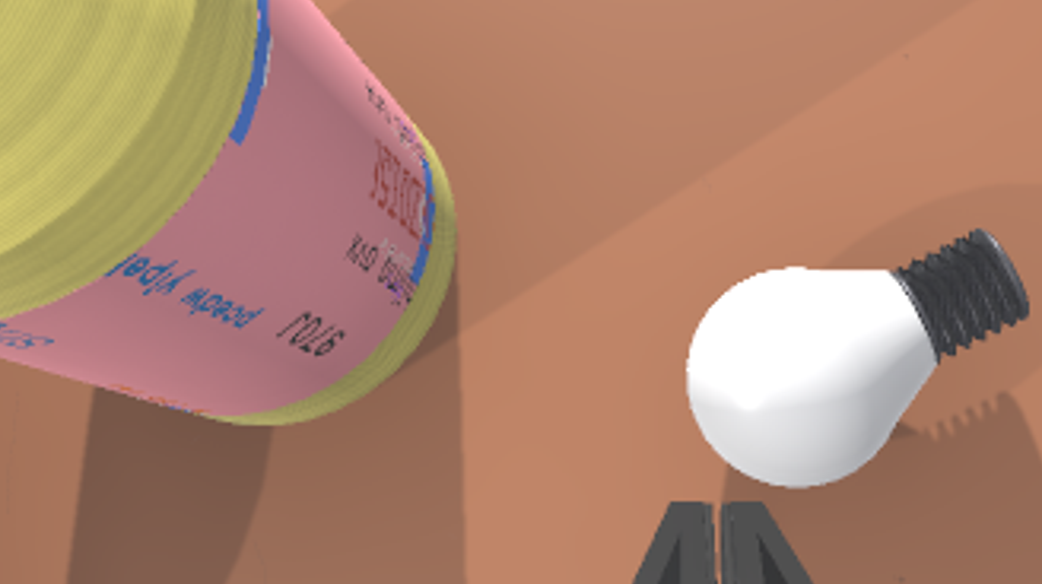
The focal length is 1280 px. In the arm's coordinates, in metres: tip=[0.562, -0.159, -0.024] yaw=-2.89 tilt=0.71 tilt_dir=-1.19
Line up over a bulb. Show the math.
Bulb: pixel (840, 357)
Going straight down, the gripper lands at: (742, 546)
Gap right in the picture ≈ 0.017 m
Gap up in the picture ≈ 0.027 m
Picture right, in the arm's axes = (cos(yaw), sin(yaw)) = (cos(-2.89), sin(-2.89)) = (-0.969, -0.249)
Picture up, in the arm's axes = (-sin(yaw), cos(yaw)) = (0.249, -0.969)
Move = gap right × picture right + gap up × picture up = 0.017 × (-0.969, -0.249) + 0.027 × (0.249, -0.969) = (-0.010, -0.030) m
Goal = tip + move = (0.562, -0.159) + (-0.010, -0.030) = (0.552, -0.189) m
Length of the move = √((-0.010)² + (-0.030)²) = 0.032 m
Already lined up (within 0.02 m)? 0.032 ≥ 0.02, so no
